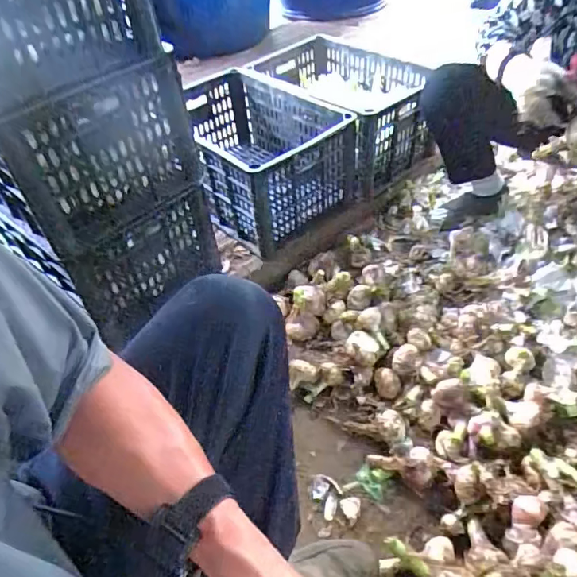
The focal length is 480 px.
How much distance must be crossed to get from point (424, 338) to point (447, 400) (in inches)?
5.11

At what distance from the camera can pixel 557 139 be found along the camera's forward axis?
784 mm

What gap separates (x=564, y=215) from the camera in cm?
111.5

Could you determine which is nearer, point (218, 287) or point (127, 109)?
point (218, 287)

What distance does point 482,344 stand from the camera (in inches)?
36.00

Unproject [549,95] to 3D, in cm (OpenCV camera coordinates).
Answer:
(40.5, -29.9, 74.2)

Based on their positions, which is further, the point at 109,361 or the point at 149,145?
the point at 149,145

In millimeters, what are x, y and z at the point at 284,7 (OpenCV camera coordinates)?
(-17, -1416, 2442)

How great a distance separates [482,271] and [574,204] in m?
0.29

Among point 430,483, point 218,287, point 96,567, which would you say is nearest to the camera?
point 96,567

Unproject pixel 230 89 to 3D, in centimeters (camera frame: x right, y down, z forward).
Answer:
(-15.7, -53.6, 130.2)

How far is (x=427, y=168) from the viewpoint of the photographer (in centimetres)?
134.9

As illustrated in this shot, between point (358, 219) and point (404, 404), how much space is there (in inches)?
22.50

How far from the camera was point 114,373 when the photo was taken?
1.228 feet

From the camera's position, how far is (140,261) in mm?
895

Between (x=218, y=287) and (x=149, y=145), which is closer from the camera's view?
(x=218, y=287)

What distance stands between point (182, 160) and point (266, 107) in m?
0.48

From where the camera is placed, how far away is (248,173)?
956mm

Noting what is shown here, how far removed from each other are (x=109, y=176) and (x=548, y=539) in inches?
31.63

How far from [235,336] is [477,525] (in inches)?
19.44

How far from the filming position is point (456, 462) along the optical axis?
2.516 feet

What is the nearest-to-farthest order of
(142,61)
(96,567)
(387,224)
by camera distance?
(96,567) < (142,61) < (387,224)

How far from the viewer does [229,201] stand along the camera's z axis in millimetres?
1104
